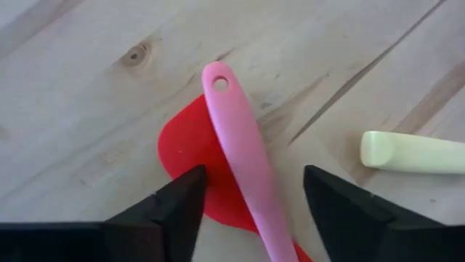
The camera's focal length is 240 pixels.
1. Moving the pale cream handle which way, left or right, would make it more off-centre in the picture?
right
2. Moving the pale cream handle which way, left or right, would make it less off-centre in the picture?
left
